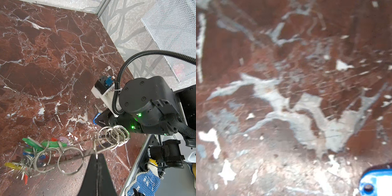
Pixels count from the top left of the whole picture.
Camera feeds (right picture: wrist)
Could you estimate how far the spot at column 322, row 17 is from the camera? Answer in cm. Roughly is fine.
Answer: 12 cm.
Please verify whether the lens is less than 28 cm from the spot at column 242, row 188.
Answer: Yes.
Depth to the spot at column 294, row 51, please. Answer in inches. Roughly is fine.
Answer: 5 in.
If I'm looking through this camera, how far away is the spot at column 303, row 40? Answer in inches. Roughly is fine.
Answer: 5 in.
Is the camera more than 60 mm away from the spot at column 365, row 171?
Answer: Yes.
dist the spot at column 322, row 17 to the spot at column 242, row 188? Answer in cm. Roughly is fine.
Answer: 11 cm.
